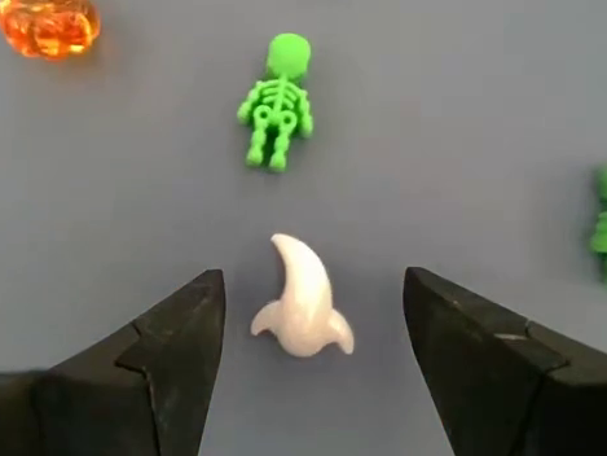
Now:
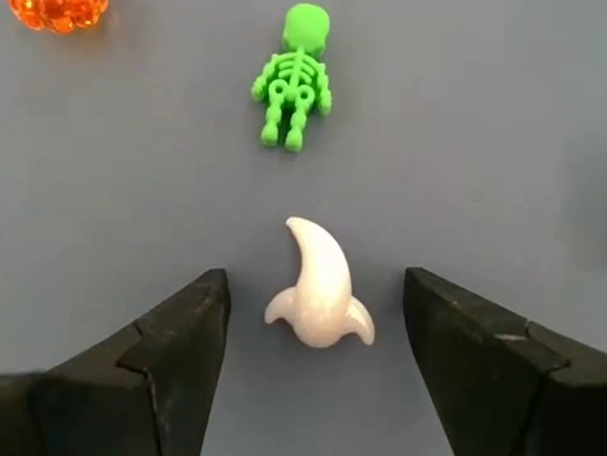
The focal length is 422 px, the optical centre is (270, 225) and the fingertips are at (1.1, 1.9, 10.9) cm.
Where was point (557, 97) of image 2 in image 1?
[523, 122]
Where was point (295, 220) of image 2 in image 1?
[280, 237]
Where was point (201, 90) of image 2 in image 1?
[191, 112]
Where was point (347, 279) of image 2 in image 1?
[328, 293]
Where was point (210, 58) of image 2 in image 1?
[200, 83]
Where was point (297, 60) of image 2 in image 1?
[280, 87]
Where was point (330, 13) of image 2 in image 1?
[311, 42]
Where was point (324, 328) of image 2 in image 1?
[307, 339]
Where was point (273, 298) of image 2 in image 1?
[259, 311]
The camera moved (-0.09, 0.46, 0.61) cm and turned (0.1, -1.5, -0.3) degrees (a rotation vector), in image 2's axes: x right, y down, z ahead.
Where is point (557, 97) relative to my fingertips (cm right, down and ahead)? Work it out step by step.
In image 1: (523, 122)
Lens distortion: small
Without the rotation = (523, 122) rotated by (-0.1, 1.5, 0.3) degrees = (539, 122)
Shift in y = 122 - 97 = 25 px
Pixels from centre = 122 - 225 = -103 px
Depth = (focal length · move down - pixels from centre · move ahead) / shift = (422 · 0.46 - (-103) · 0.61) / 25 = (194.12 - (-62.83)) / 25 = 256.95 / 25 = 10.3 cm
Right of the camera = (x - centre x) · depth / focal length = (557 - 270) · 10.3 / 422 = 7.0 cm
Down from the camera = (y - centre y) · depth / focal length = (97 - 225) · 10.3 / 422 = -3.1 cm
Offset = (right, down, depth) - fingertips = (7.0, -3.1, 10.3) - (1.1, 1.9, 10.9) = (5.9, -5.0, -0.6) cm
Between the fingers? no
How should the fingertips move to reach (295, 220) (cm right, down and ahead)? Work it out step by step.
In image 1: (280, 237)
Lens distortion: small
Without the rotation = (280, 237) rotated by (-0.1, 1.5, 0.3) degrees = (291, 238)
Shift in y = 238 - 220 = 18 px
Pixels from centre = 238 - 225 = 13 px
Depth = (focal length · move down - pixels from centre · move ahead) / shift = (422 · 0.46 - 13 · 0.61) / 18 = (194.12 - 7.93) / 18 = 186.19 / 18 = 10.3 cm
Right of the camera = (x - centre x) · depth / focal length = (295 - 270) · 10.3 / 422 = 0.6 cm
Down from the camera = (y - centre y) · depth / focal length = (220 - 225) · 10.3 / 422 = -0.1 cm
Offset = (right, down, depth) - fingertips = (0.6, -0.1, 10.3) - (1.1, 1.9, 10.9) = (-0.5, -2.0, -0.6) cm
Between the fingers? no
